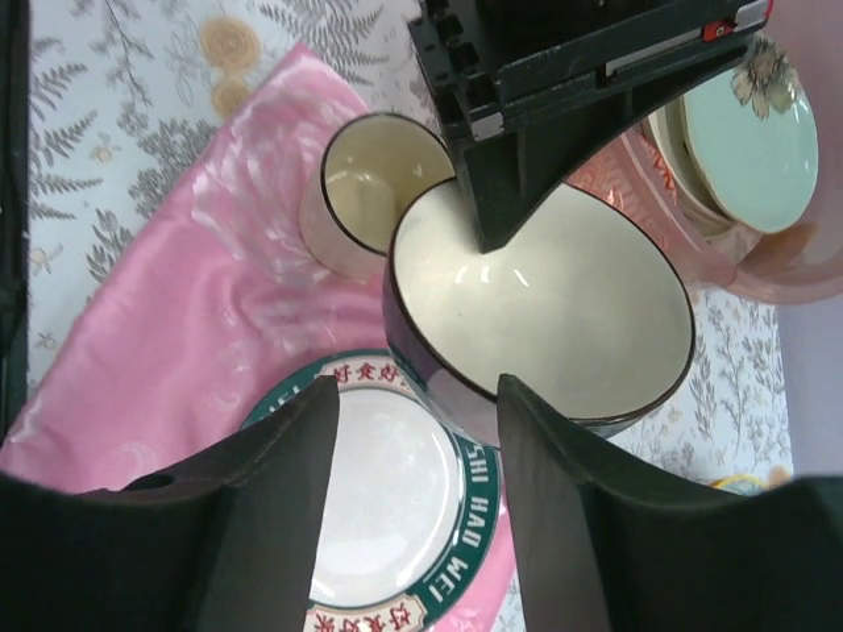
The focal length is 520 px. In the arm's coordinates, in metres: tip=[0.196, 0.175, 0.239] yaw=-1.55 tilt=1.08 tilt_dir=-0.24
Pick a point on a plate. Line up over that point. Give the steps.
Plate: pixel (414, 487)
Spot straight below the gripper: (281, 394)
Error right in the picture ~ 0.097 m
Error up in the picture ~ -0.066 m
Picture right, in the arm's axes = (cos(yaw), sin(yaw)) = (cos(-1.55), sin(-1.55)) = (0.021, -1.000)
Picture up, in the arm's axes = (-sin(yaw), cos(yaw)) = (1.000, 0.021)
Move = error right * picture right + error up * picture up = 0.097 * (0.021, -1.000) + (-0.066) * (1.000, 0.021) = (-0.064, -0.098) m
New position = tip + move = (0.196, 0.175) + (-0.064, -0.098) = (0.132, 0.077) m
Length of the move = sqrt((-0.064)**2 + (-0.098)**2) = 0.117 m
Lined up before moving (within 0.02 m)? 0.117 >= 0.02, so no
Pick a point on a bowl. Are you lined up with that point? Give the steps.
Bowl: pixel (577, 310)
Spot straight below the gripper: (281, 394)
Error right in the picture ~ 0.094 m
Error up in the picture ~ 0.036 m
Picture right, in the arm's axes = (cos(yaw), sin(yaw)) = (cos(-1.55), sin(-1.55)) = (0.021, -1.000)
Picture up, in the arm's axes = (-sin(yaw), cos(yaw)) = (1.000, 0.021)
Move = error right * picture right + error up * picture up = 0.094 * (0.021, -1.000) + 0.036 * (1.000, 0.021) = (0.038, -0.093) m
New position = tip + move = (0.196, 0.175) + (0.038, -0.093) = (0.234, 0.082) m
Length of the move = sqrt(0.038**2 + (-0.093)**2) = 0.100 m
Lined up (within 0.02 m)? 0.100 >= 0.02, so no
